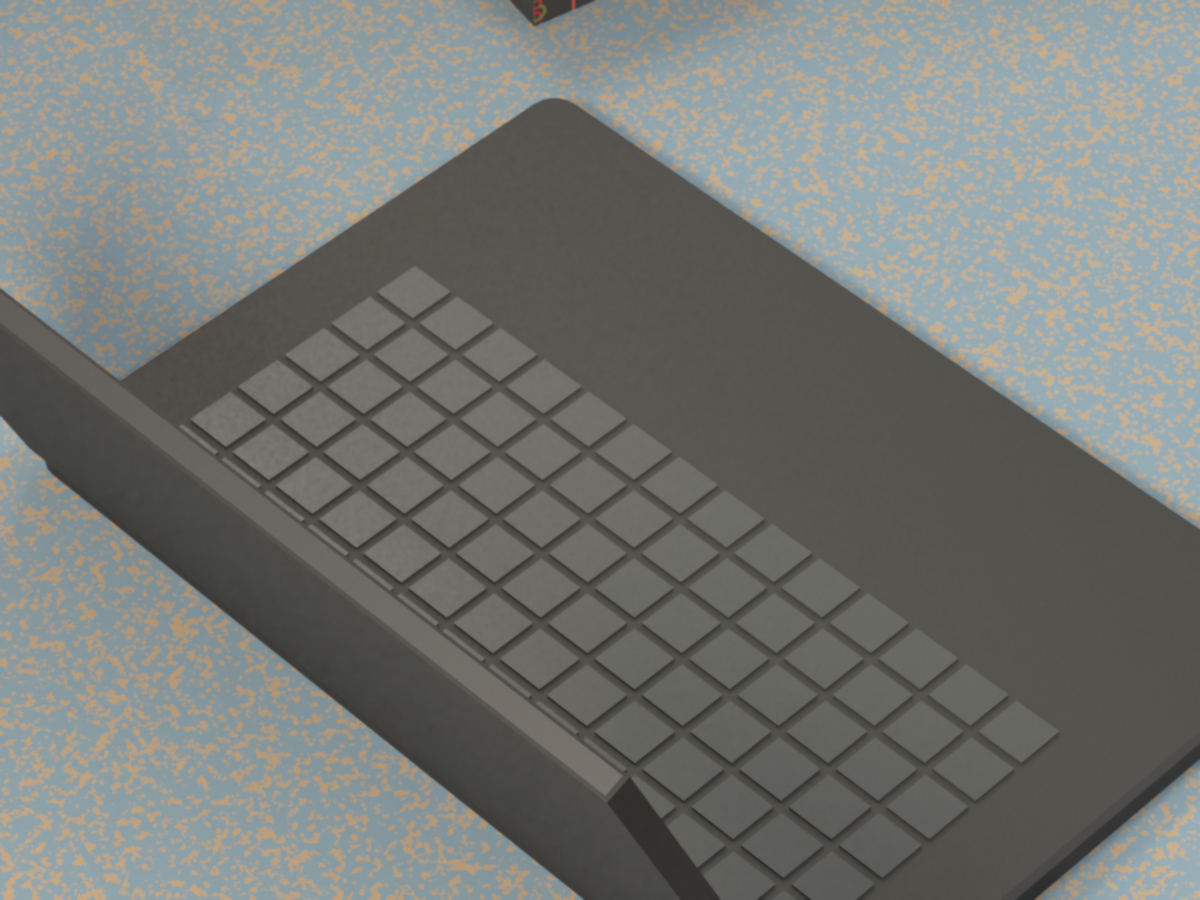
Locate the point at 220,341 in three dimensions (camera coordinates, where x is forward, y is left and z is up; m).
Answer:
(1.382, 0.115, 0.033)

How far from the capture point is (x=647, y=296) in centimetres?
139.4

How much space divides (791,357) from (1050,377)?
0.08m

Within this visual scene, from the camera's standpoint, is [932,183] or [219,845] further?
[932,183]

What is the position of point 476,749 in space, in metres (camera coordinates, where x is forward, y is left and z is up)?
(1.141, 0.031, -0.075)

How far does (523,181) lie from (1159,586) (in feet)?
0.82

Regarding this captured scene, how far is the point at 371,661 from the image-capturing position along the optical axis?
1.15m

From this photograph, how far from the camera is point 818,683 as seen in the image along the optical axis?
128.7cm

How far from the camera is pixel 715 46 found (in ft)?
4.89

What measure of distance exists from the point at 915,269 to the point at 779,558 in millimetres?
141

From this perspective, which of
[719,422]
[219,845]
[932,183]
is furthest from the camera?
[932,183]

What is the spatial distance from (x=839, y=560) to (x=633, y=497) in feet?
0.21

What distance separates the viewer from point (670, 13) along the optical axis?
4.927ft

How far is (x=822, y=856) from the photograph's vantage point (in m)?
1.25

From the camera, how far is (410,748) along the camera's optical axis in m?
1.27

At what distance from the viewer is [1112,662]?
1.29m

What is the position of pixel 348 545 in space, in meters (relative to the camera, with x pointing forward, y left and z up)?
(1.325, 0.073, -0.028)

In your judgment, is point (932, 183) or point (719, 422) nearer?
point (719, 422)

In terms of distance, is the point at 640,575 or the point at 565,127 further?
the point at 565,127

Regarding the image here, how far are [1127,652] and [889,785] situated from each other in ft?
0.28

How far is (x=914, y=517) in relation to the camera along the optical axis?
133.1 cm

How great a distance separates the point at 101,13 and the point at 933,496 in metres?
0.35

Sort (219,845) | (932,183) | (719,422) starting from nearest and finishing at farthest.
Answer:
(219,845) < (719,422) < (932,183)
